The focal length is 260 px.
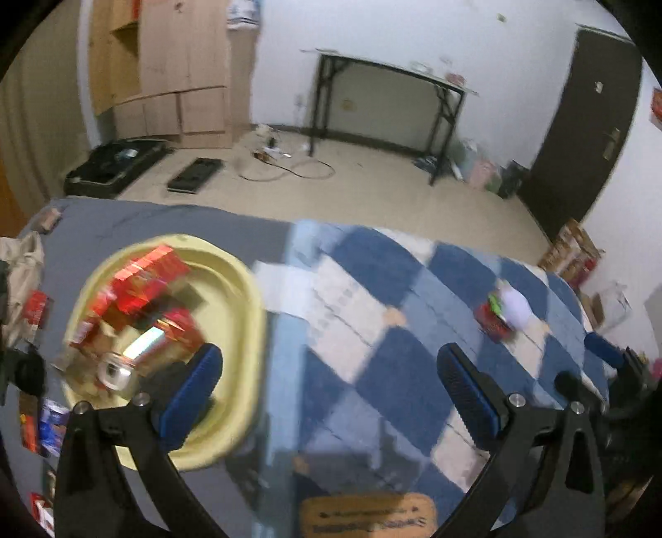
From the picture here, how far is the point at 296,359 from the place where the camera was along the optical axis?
246 millimetres

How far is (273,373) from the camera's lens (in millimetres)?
234

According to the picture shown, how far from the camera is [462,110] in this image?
1.353m

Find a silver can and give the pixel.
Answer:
(113,373)

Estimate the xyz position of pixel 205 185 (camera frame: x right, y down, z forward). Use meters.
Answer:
(-0.620, -0.442, 1.135)

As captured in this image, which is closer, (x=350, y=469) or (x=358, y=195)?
(x=350, y=469)

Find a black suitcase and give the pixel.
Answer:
(111, 165)

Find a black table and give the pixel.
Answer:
[449, 127]

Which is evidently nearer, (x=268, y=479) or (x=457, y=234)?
(x=268, y=479)

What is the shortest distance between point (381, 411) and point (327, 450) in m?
0.066

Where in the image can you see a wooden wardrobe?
(182, 74)

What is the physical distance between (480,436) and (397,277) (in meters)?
0.264

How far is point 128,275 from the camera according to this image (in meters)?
0.200

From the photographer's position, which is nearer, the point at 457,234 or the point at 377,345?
the point at 377,345

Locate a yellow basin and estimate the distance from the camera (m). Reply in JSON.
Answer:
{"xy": [244, 315], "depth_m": 0.245}

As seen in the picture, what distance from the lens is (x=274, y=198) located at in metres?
1.134

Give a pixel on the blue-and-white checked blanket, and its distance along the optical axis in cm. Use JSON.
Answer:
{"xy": [372, 331], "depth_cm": 27.2}

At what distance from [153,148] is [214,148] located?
42.6 cm

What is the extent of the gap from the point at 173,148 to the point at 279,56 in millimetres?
963

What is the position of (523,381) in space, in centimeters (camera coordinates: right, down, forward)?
(25.8, 14.4, 23.8)

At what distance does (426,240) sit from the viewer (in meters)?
0.363

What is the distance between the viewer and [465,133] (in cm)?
148.1

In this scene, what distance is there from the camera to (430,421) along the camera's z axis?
0.213 metres
